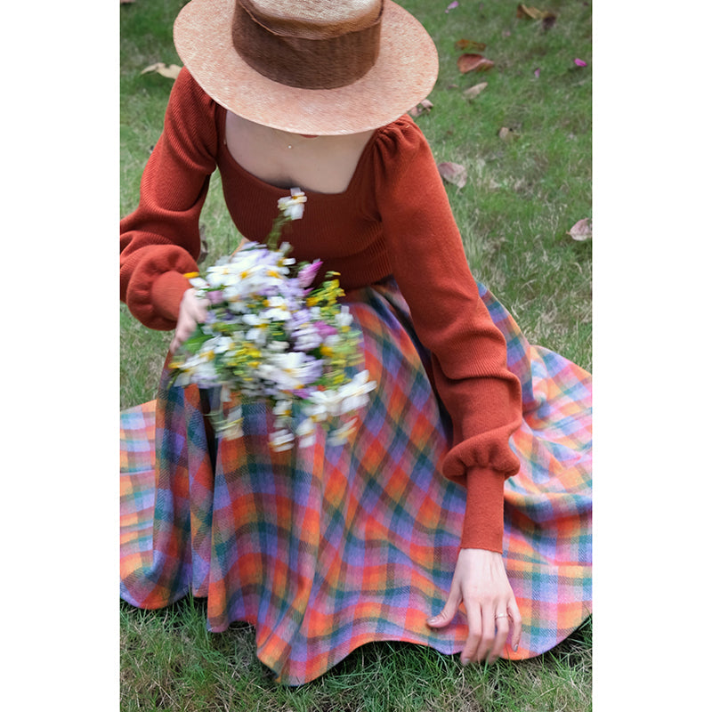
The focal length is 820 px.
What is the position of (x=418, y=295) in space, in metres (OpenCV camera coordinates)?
(0.11, -0.11, 1.49)

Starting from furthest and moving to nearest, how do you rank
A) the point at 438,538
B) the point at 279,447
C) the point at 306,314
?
the point at 438,538 > the point at 279,447 > the point at 306,314

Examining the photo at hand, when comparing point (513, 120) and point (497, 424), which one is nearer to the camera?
point (497, 424)

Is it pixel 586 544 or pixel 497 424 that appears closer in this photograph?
pixel 497 424

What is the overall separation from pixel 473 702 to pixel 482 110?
104 inches

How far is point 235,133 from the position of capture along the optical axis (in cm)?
149

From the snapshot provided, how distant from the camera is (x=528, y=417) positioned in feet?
6.97

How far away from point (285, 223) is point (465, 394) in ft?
1.50

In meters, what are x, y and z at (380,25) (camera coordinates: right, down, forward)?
(0.04, -0.52, 1.28)

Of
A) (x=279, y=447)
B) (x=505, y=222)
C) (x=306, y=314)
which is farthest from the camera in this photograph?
(x=505, y=222)

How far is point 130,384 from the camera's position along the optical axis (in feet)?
7.61

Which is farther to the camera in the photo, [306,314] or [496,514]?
[496,514]

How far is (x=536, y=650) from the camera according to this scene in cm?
165

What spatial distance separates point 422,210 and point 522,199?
1.79m

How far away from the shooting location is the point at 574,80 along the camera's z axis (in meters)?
3.64

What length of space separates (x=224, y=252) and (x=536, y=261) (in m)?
1.07

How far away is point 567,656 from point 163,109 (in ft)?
9.18

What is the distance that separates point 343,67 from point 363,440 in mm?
720

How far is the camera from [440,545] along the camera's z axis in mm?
1740

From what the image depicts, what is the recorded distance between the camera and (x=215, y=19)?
4.51 feet

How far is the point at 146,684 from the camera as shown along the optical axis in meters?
1.61

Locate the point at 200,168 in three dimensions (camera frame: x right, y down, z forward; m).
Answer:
(-0.29, -0.36, 1.55)

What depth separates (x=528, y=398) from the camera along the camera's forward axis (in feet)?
6.95
